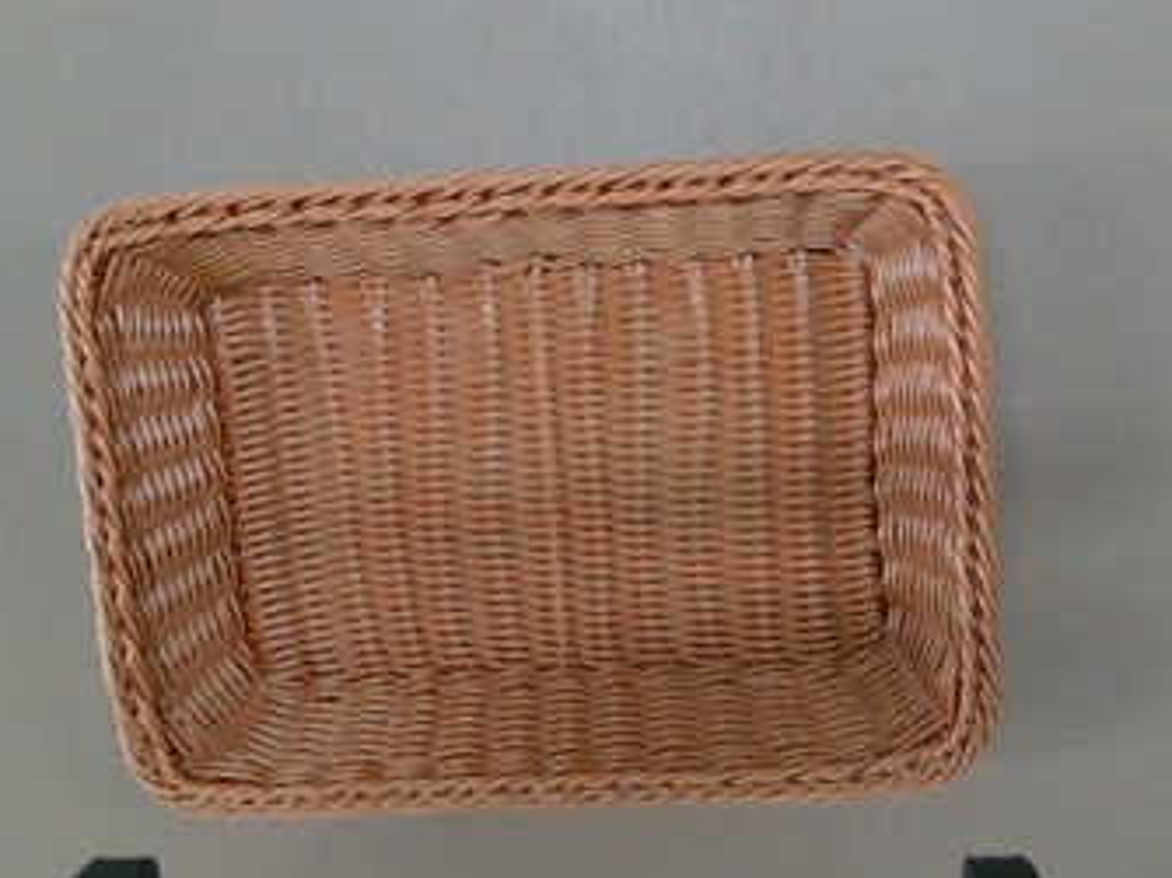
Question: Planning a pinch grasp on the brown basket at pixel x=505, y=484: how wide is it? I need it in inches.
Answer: about 9 in

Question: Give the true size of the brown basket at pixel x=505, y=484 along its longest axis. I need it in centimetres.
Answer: about 34 cm

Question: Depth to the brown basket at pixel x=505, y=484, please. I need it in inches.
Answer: about 22 in

